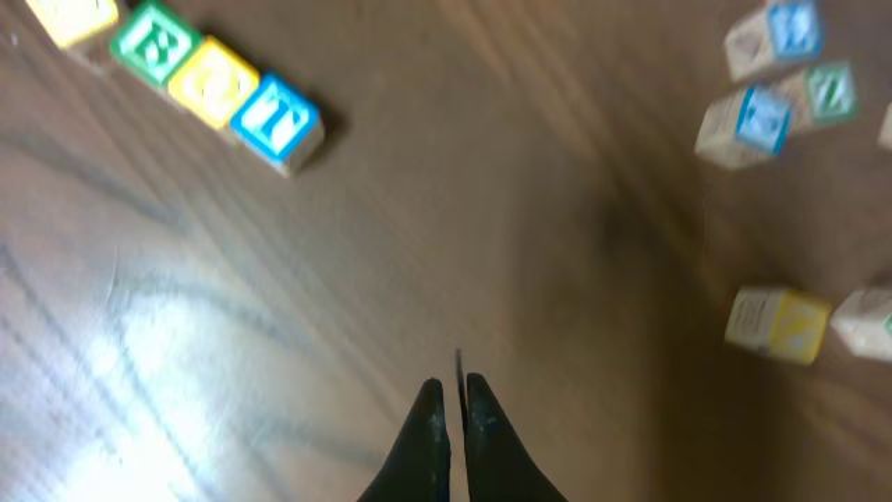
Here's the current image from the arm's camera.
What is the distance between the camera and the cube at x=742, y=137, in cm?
~23.9cm
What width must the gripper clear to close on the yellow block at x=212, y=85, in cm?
~3.1cm
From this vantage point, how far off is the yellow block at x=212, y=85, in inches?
~7.9in
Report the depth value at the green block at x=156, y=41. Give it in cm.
~19.9cm
